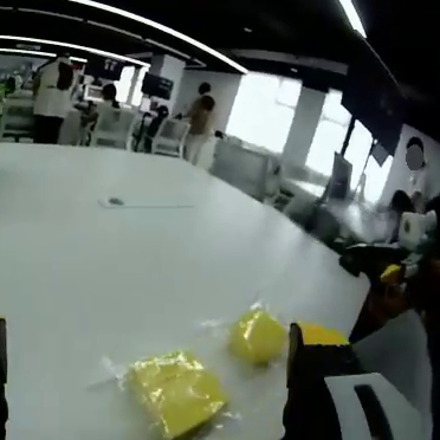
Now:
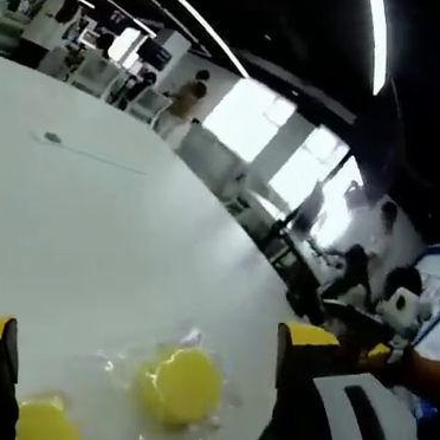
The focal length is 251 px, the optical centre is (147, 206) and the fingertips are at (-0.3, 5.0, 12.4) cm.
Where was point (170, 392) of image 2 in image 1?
[254, 342]
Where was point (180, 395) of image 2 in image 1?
[259, 339]
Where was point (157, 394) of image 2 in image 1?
[246, 345]
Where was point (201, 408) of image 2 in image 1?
[275, 349]
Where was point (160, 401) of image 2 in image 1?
[248, 349]
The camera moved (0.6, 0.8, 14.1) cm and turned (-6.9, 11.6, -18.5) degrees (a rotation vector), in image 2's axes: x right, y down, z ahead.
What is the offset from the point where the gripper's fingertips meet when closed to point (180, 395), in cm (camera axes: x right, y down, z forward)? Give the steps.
In image 1: (259, 339)
Lens distortion: noticeable, but triangulation still works here
Corrected for the turn = (259, 339) rotated by (6.9, -11.6, 18.5) degrees = (161, 315)
Disparity in y = 315 - 395 = -80 px
Pixels from centre = 315 - 206 = 109 px
Depth = (focal length * move down - pixels from centre * move ahead) / disparity = (251 * 0.8 - 109 * 14.1) / (-80) = (200.8 - 1536.9) / (-80) = -1336.1 / (-80) = 16.7 cm
Right of the camera ≈ 2.8 cm
Down from the camera ≈ 16.0 cm
Offset = (right, down, depth) - fingertips = (2.8, 16.0, 16.7) - (-0.3, 5.0, 12.4) = (3.1, 11.0, 4.3) cm
Would closing now pinch that exact spot? no
